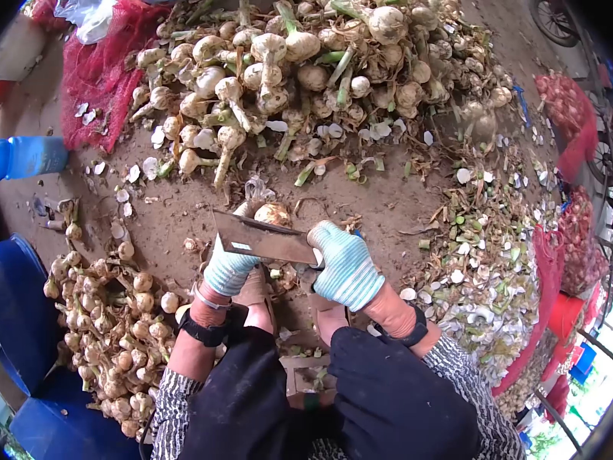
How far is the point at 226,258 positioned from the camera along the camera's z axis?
26.3 centimetres

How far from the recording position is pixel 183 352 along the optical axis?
250 mm

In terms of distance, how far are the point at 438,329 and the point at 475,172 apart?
0.393 metres

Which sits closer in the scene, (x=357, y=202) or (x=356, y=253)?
(x=356, y=253)

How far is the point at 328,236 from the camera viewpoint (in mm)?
278

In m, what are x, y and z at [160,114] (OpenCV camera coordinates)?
(-0.307, -0.251, 0.387)

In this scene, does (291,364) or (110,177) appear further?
(291,364)

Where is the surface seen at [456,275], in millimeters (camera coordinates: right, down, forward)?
(379, 108, 497)

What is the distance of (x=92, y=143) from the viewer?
35.0cm

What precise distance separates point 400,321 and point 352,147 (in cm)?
33.9

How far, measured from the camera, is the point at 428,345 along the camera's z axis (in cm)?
26.2

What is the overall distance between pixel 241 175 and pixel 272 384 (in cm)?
36.7

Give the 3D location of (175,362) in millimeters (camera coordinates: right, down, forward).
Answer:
(-178, 179, 247)

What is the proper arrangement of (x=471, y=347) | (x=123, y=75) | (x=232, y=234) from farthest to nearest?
(x=471, y=347), (x=123, y=75), (x=232, y=234)

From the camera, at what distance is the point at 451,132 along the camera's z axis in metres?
0.459

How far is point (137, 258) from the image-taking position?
1.465 ft

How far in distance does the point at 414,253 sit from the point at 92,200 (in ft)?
2.668

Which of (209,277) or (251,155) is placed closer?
(209,277)

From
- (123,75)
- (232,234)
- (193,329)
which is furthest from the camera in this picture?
(123,75)

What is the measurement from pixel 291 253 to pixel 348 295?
8.4cm

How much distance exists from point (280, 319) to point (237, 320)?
207 millimetres

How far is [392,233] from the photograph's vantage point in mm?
504

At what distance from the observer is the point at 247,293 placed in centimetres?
43.7
